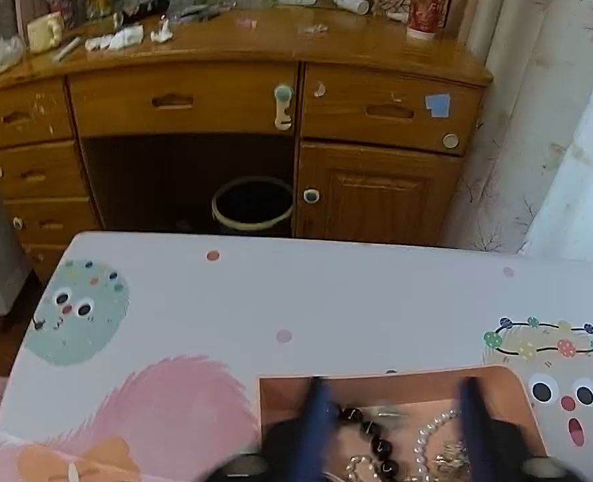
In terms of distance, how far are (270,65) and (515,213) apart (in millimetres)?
494

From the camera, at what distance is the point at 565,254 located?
0.47 metres

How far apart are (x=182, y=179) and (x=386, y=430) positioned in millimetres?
1169

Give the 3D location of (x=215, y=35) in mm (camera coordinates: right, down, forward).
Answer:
(-181, -410, 749)

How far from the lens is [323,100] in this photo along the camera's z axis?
0.73 metres

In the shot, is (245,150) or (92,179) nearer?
(92,179)

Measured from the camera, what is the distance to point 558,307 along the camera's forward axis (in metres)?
0.35

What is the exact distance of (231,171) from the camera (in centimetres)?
126.9

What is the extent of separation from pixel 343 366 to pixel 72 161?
2.739 ft

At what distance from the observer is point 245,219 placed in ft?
3.74

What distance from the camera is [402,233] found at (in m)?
0.93

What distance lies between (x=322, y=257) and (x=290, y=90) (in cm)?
44.3

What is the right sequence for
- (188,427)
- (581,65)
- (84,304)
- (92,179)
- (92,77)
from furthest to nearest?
(92,179)
(92,77)
(581,65)
(84,304)
(188,427)

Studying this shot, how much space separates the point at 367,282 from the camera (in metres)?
0.37

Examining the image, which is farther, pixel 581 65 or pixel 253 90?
pixel 253 90

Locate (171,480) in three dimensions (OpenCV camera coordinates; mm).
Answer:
(-93, 156, 238)

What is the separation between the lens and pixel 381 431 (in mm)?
253

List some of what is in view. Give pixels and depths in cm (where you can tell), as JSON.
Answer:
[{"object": "wooden desk", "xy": [257, 99], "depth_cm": 74.1}, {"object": "black bead bracelet", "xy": [384, 455]}, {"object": "waste bin", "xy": [253, 206], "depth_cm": 118.5}]
